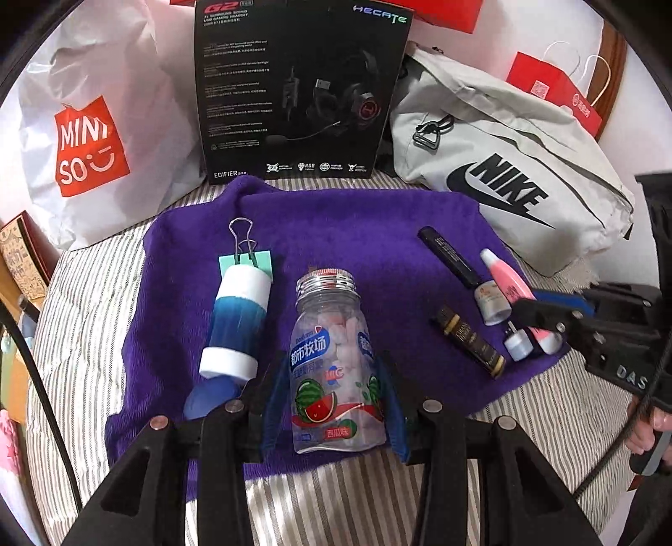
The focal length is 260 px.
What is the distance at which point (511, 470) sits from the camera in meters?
0.04

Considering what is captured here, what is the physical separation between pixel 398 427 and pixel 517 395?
0.597ft

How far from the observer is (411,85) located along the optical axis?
21.4 centimetres

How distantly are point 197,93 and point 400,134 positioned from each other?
9.47 inches

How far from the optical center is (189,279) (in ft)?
0.62

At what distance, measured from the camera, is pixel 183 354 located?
157 mm

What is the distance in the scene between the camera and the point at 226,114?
0.20 meters

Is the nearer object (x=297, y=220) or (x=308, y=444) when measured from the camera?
(x=308, y=444)

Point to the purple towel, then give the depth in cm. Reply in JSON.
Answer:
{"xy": [357, 235], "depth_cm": 24.3}

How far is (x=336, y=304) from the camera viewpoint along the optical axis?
0.11 m

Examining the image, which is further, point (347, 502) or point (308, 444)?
point (347, 502)

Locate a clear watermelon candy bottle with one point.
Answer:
[334, 366]

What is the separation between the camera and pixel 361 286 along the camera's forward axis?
21.2cm

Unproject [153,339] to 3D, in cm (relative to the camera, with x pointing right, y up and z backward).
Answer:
(-11.9, -3.2, -14.0)

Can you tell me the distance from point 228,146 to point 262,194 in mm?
93

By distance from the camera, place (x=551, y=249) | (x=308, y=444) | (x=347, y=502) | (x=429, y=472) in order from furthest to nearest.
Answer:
(x=551, y=249) > (x=347, y=502) > (x=308, y=444) > (x=429, y=472)

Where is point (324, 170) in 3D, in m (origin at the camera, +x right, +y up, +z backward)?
(-0.011, 0.151, -0.296)

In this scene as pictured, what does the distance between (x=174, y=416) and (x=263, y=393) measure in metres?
0.09

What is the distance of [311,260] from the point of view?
0.22 m
